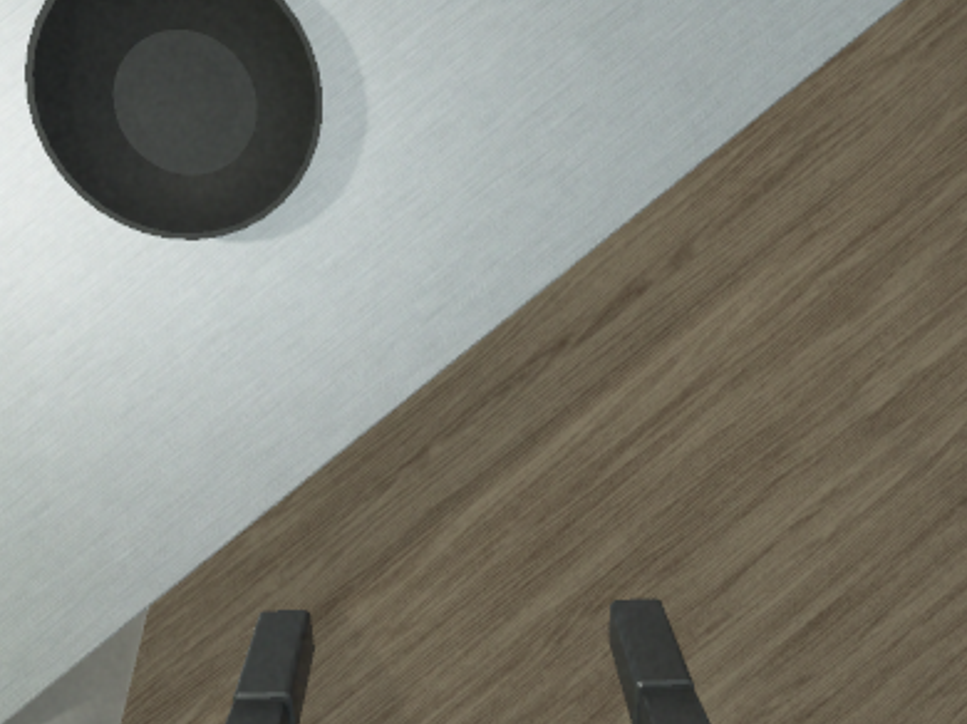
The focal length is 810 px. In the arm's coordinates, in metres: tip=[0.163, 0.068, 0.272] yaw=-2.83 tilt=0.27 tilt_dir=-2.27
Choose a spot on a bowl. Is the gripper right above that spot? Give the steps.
Bowl: at (174, 90)
Spot straight below the gripper: (320, 325)
Error right in the picture ≈ -0.059 m
Error up in the picture ≈ 0.118 m
Picture right, in the arm's axes = (cos(yaw), sin(yaw)) = (cos(-2.83), sin(-2.83)) = (-0.952, -0.307)
Picture up, in the arm's axes = (-sin(yaw), cos(yaw)) = (0.307, -0.952)
Move = error right · picture right + error up · picture up = -0.059 · (-0.952, -0.307) + 0.118 · (0.307, -0.952) = (0.092, -0.094) m
Goal = tip + move = (0.163, 0.068) + (0.092, -0.094) = (0.255, -0.026) m
Distance to move = √(0.092² + (-0.094)²) = 0.132 m
Lined up (within 0.02 m)? 0.132 ≥ 0.02, so no
